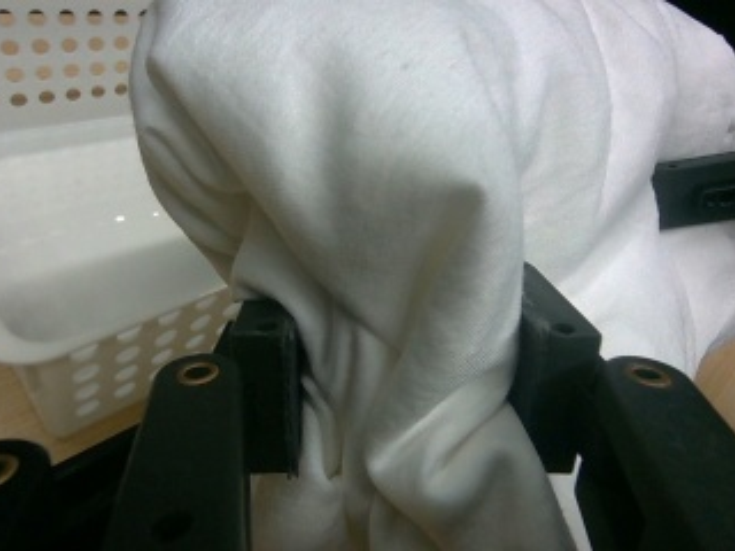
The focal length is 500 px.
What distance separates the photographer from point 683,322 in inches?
6.10

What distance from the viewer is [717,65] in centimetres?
18.5

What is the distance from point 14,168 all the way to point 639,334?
322 mm

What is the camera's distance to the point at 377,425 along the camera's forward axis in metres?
0.08

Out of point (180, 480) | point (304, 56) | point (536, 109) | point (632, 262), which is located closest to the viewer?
point (180, 480)

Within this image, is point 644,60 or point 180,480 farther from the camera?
point 644,60

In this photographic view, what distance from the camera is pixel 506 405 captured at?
0.08 meters

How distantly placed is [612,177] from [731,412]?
0.35 metres

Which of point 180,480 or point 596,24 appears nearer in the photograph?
point 180,480

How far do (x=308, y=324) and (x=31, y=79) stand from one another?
0.30 metres

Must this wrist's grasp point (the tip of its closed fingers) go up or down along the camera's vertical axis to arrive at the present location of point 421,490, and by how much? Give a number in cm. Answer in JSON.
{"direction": "down", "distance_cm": 2.5}

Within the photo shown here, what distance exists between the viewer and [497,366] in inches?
3.13

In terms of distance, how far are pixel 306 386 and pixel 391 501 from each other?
24mm

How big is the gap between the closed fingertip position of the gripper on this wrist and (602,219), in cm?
5.4

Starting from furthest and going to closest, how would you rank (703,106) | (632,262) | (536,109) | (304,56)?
1. (703,106)
2. (632,262)
3. (536,109)
4. (304,56)

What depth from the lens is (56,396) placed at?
0.552 ft

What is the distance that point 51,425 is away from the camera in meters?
0.19

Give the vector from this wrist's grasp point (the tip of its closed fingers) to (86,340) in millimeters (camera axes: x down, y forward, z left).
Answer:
(13, 35, 91)

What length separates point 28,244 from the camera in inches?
9.96

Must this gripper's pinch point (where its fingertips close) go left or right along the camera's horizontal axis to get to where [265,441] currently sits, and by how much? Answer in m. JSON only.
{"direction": "left", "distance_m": 0.022}

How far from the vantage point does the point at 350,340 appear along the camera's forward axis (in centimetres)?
8.4

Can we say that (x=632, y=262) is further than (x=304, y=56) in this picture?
Yes

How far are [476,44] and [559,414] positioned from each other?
0.203ft

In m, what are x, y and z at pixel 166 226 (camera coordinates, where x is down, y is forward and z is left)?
(-0.030, 0.293, 0.120)

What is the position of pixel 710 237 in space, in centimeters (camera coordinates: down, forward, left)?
(-1.4, 18.9, -12.8)

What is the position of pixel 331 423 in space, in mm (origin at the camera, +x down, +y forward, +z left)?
(26, 88, 6)

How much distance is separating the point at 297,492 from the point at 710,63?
0.20 metres
